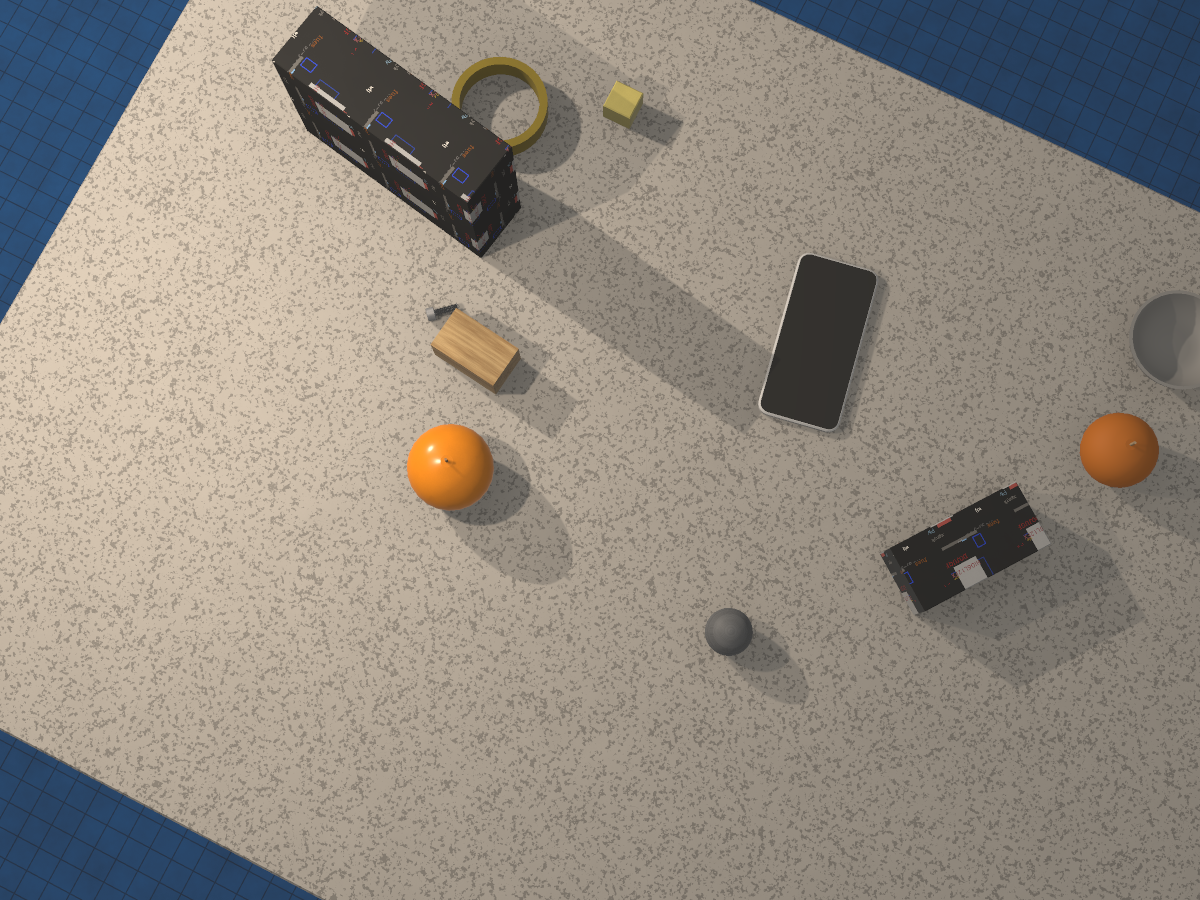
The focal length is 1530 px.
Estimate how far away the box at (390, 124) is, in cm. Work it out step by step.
Real span ≈ 25.7 cm
Edge pixels: (283, 46), (514, 215)
Span in pixels = √((514 − 283)² + (215 − 46)²) = 286 px
Distance = focal length × real span / span in pixels = 1530 × 25.7 / 286 = 137.5 cm
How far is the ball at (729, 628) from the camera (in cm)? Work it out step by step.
Real span ≈ 4.1 cm
Edge pixels: (729, 608), (729, 655)
Span in pixels = 655 − 608 = 47 px
Distance = focal length × real span / span in pixels = 1530 × 4.1 / 47 = 133.5 cm
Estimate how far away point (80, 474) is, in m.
1.410
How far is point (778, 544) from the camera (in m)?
1.402
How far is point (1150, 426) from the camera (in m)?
1.421
